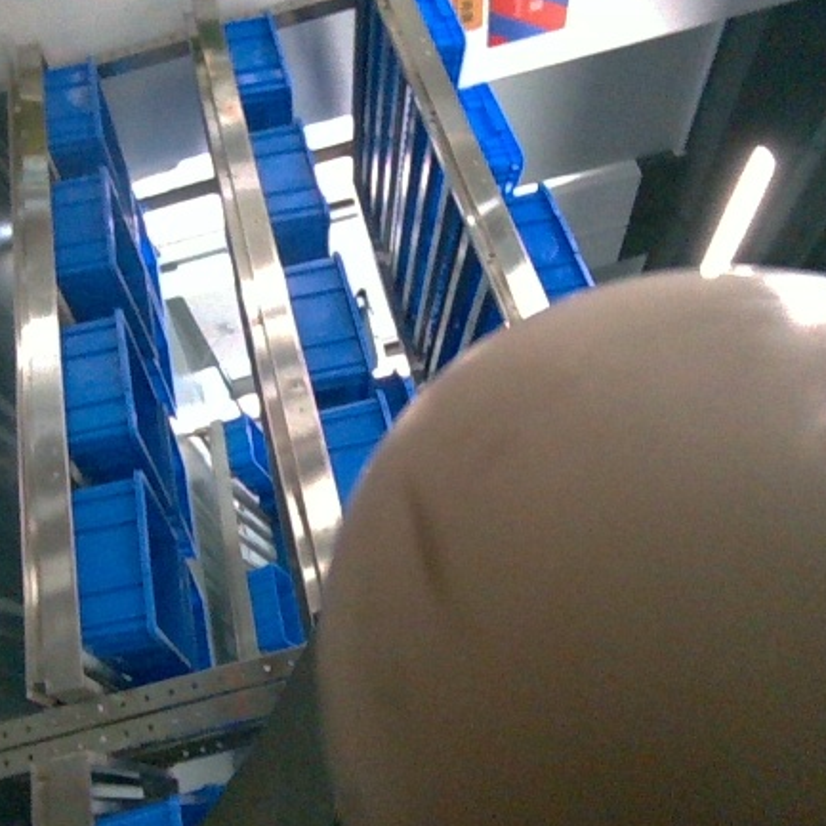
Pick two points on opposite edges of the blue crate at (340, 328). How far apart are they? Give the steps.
Actual size ≈ 15.0 cm
Edge pixels: (300, 340), (362, 323)
Size in pixels = √((362 - 300)² + (340 - 323)²) = 64 px
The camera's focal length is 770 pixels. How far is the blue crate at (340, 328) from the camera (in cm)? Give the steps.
Depth = focal length × actual size / size in pixels = 770 × 15.0 / 64 = 180.5 cm
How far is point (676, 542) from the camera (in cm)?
6.1
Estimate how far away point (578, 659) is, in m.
0.061
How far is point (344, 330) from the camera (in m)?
1.734
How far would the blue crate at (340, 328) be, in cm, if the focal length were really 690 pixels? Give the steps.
Depth = focal length × actual size / size in pixels = 690 × 15.0 / 64 = 161.7 cm
